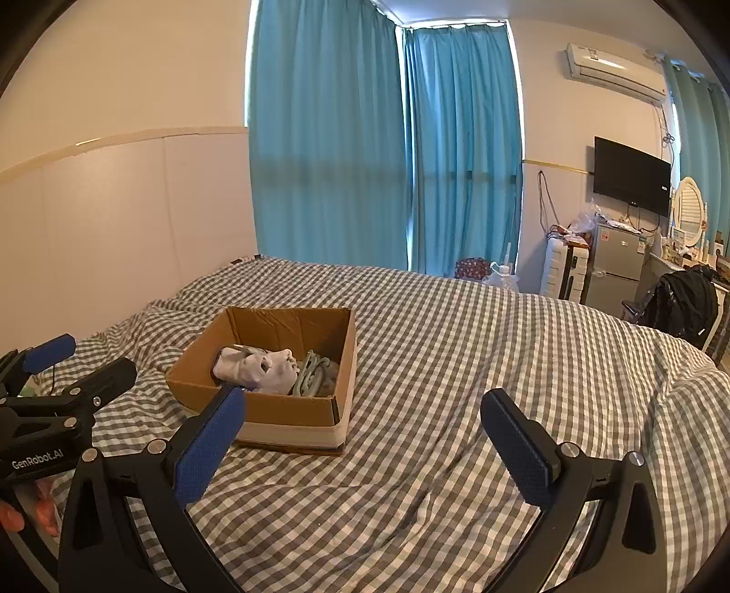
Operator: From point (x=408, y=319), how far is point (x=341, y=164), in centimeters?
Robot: 116.6 centimeters
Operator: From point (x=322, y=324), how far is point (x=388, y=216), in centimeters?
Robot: 170.1 centimeters
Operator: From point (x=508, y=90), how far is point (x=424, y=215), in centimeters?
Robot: 133.8 centimeters
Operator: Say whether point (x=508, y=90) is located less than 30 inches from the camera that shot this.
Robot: No
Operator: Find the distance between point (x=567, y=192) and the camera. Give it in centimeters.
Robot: 154.0 centimeters
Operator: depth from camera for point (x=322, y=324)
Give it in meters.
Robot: 0.426 meters
